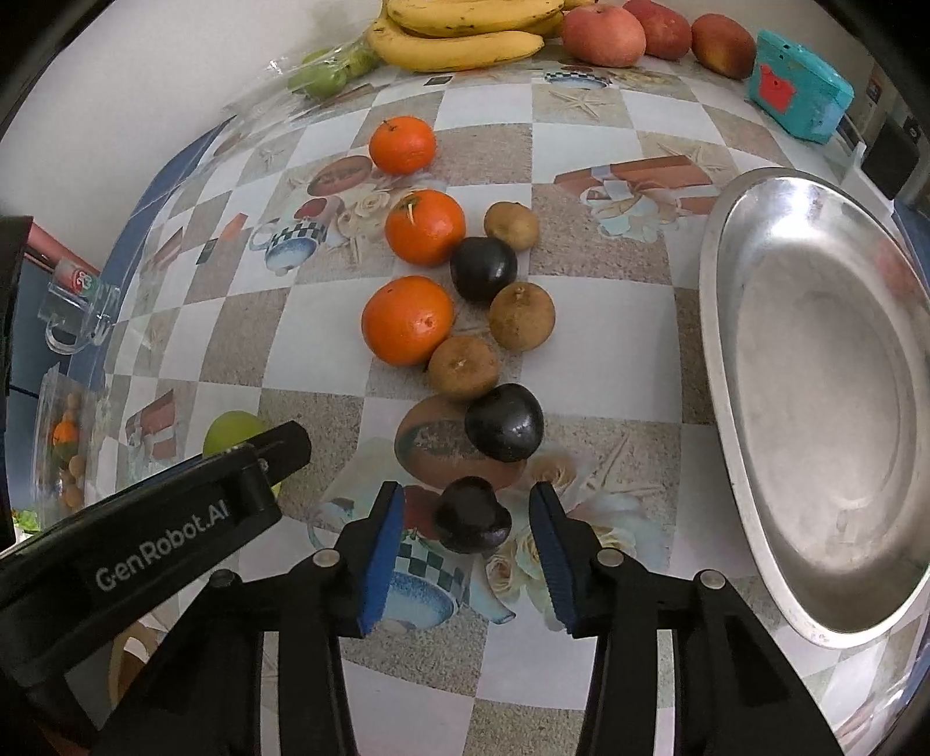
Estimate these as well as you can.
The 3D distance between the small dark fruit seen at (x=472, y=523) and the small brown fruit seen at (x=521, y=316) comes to 7cm.
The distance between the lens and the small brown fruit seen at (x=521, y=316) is 12cm.
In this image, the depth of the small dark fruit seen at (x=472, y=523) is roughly 11cm.
